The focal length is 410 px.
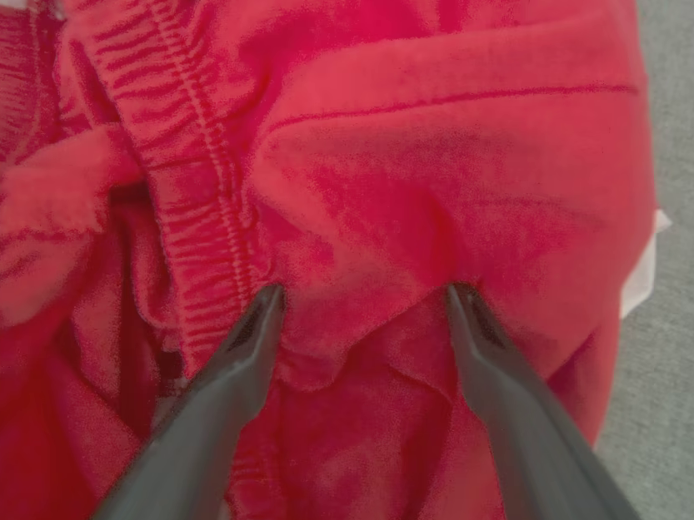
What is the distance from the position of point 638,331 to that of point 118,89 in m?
0.169

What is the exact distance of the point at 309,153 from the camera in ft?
0.354

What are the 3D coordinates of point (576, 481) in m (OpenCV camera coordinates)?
(0.035, 0.033, 0.057)

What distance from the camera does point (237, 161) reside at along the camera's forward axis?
0.393ft

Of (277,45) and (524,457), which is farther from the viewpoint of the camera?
(277,45)

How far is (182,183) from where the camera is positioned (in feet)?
0.368

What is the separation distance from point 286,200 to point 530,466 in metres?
0.086

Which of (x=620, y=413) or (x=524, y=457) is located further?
(x=620, y=413)

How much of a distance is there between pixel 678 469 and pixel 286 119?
0.485ft

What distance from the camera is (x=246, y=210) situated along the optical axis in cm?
11.4

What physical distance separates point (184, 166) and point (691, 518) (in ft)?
0.565

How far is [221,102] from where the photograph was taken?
0.390 ft

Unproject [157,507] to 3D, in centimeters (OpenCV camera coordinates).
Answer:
(-2.7, 3.6, 5.6)

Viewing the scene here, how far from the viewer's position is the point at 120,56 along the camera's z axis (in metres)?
0.117

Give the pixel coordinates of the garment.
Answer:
(411, 157)

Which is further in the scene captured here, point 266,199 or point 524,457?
point 266,199

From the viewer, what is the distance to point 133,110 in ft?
0.381

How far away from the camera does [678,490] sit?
0.104 m
